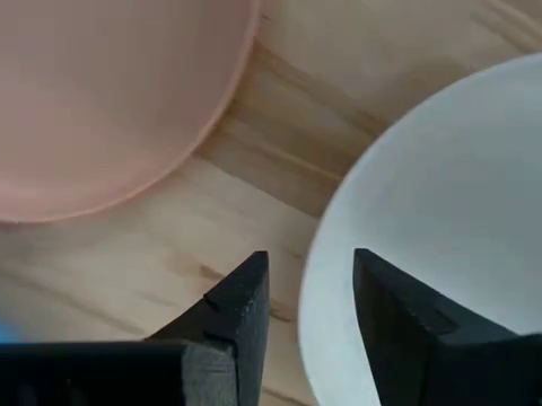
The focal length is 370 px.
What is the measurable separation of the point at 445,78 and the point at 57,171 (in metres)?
0.172

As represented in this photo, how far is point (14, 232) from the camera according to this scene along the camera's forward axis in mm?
169

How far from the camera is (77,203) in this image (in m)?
0.159

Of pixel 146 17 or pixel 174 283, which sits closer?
pixel 146 17

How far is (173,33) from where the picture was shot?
0.487 feet

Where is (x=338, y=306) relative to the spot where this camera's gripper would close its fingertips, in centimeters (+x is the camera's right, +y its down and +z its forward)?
(1.9, 2.9, 6.0)

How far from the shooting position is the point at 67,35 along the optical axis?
14.9cm

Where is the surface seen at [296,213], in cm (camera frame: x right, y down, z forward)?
(1.2, 0.5, 16.8)

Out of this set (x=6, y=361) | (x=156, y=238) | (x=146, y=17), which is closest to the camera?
(x=6, y=361)

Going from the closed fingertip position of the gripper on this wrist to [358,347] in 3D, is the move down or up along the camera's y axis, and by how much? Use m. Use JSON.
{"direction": "down", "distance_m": 0.052}

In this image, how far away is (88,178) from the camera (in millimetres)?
161

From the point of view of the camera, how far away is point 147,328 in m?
0.181

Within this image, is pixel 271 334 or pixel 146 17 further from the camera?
pixel 271 334

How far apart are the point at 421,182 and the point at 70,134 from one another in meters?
0.153

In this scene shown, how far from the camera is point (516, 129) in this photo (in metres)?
0.155

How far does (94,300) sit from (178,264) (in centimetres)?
4.6

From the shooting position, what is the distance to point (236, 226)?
6.65 inches

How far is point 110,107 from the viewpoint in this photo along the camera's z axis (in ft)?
0.508

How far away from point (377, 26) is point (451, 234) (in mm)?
97

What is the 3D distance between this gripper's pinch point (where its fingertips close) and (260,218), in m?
0.063

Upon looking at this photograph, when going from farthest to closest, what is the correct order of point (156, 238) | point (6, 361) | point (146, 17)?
point (156, 238)
point (146, 17)
point (6, 361)

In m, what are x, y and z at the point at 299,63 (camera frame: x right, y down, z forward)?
(0.012, -0.058, 0.153)

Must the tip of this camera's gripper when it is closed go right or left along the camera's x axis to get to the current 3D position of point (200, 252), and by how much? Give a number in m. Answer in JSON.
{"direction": "left", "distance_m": 0.045}

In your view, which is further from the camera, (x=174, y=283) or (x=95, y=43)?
(x=174, y=283)

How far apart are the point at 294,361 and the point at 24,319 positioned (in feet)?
0.440

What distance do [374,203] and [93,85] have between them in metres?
0.129

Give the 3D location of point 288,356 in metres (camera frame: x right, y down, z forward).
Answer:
(0.009, 0.078, 0.185)
